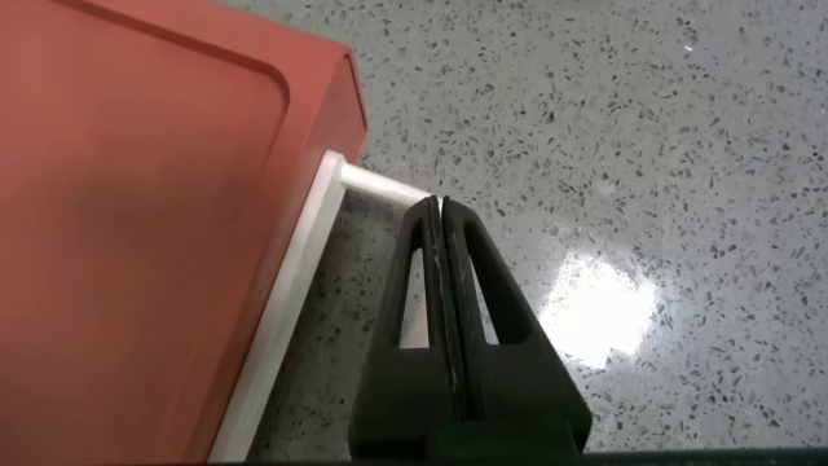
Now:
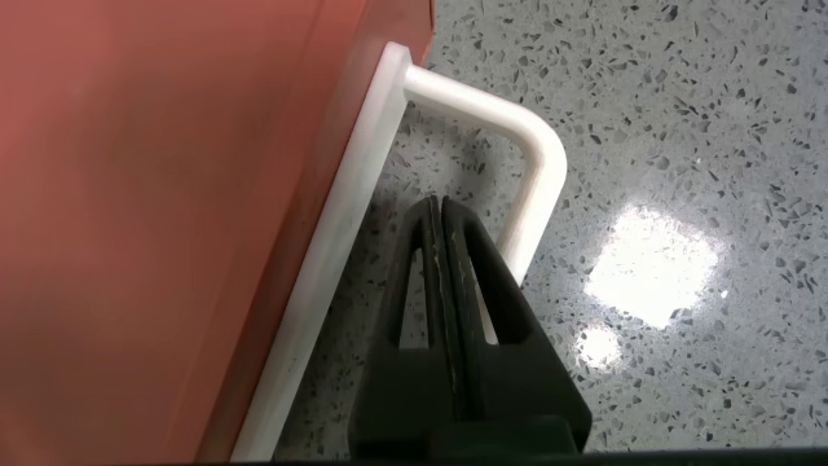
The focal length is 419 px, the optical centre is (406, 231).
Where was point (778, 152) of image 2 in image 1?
[635, 220]
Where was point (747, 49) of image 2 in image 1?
[605, 144]
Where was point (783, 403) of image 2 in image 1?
[661, 421]
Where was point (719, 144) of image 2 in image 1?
[593, 215]
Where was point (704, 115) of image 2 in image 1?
[580, 193]
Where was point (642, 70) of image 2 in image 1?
[532, 159]
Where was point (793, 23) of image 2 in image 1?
[635, 126]
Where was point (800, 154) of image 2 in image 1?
[651, 222]
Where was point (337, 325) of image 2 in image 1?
[289, 380]
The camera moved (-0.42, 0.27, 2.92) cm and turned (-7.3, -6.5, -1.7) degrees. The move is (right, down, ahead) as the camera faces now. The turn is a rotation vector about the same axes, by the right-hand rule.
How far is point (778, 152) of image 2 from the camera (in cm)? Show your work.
Same point in image 1: (635, 220)
Lens distortion: small
Without the rotation = (635, 220) rotated by (7.3, 6.5, 1.7) degrees = (705, 171)
Parallax in x = 705 - 778 = -73 px
Pixels from centre = 705 - 406 = 299 px
Depth = (focal length * move right - pixels from centre * move ahead) / parallax = (419 * (-0.42) - 299 * 2.92) / (-73) = (-175.98 - 873.08) / (-73) = -1049.06 / (-73) = 14.4 cm
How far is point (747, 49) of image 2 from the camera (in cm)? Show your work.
Same point in image 1: (605, 144)
Lens distortion: small
Without the rotation = (605, 144) rotated by (7.3, 6.5, 1.7) degrees = (679, 86)
Parallax in x = 679 - 747 = -68 px
Pixels from centre = 679 - 406 = 273 px
Depth = (focal length * move right - pixels from centre * move ahead) / parallax = (419 * (-0.42) - 273 * 2.92) / (-68) = (-175.98 - 797.16) / (-68) = -973.14 / (-68) = 14.3 cm
